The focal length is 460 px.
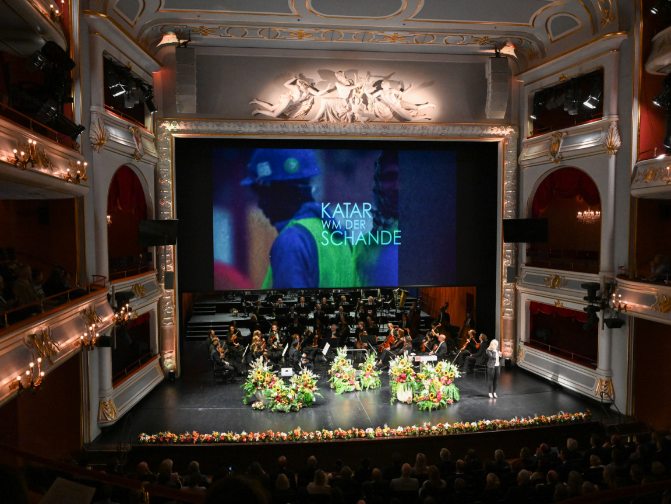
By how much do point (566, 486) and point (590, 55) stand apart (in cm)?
959

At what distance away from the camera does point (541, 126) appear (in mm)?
13067

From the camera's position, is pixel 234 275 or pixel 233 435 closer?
pixel 233 435

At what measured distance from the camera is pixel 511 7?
34.9ft

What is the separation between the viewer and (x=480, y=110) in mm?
12939

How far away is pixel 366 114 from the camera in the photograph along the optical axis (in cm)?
1250

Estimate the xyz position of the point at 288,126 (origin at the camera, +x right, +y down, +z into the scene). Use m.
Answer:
(-1.27, -3.38, 12.41)

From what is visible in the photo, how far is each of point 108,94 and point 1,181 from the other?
17.3 ft

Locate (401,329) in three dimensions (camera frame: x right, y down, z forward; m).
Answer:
(1.82, 2.12, 12.55)

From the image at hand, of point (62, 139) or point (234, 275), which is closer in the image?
point (62, 139)

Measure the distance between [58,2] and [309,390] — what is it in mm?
8676

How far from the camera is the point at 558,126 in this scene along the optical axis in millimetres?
12176

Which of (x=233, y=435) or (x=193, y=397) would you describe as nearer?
(x=233, y=435)

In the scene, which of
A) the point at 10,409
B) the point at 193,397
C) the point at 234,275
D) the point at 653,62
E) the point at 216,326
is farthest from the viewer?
the point at 216,326

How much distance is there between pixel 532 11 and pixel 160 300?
1166 cm

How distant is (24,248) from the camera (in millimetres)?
8369

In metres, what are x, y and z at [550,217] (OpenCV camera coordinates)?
(6.65, -1.05, 14.09)

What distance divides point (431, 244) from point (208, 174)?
6580mm

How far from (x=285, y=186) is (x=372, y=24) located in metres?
4.64

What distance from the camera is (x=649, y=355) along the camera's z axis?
9679 millimetres

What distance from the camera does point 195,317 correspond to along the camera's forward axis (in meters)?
17.0

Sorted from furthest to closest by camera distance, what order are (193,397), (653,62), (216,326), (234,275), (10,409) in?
(216,326) > (234,275) > (193,397) > (653,62) > (10,409)

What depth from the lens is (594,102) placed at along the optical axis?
34.5ft
